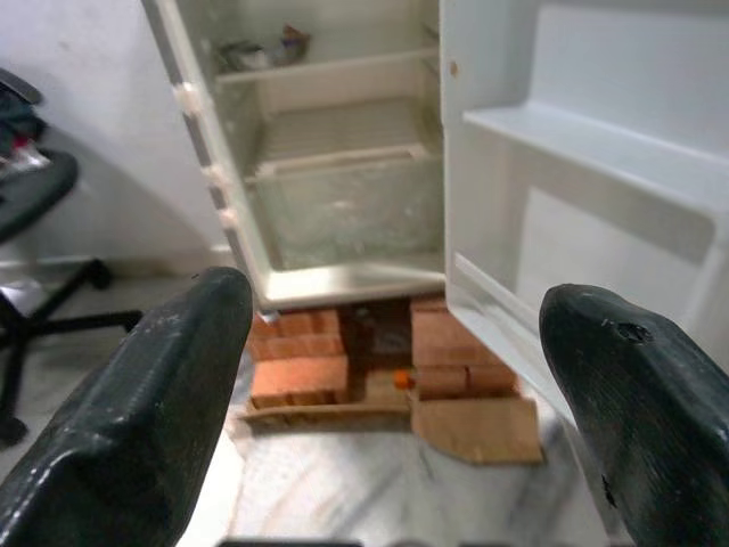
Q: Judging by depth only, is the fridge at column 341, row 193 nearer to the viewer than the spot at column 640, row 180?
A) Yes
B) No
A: B
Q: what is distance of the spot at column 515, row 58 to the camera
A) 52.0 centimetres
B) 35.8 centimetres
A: A
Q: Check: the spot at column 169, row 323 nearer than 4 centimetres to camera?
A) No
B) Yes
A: A
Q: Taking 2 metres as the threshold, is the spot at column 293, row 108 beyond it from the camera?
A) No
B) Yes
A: A
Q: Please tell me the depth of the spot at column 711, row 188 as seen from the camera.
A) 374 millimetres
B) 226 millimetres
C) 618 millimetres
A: A
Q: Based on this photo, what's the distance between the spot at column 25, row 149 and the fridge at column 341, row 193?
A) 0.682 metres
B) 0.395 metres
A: A
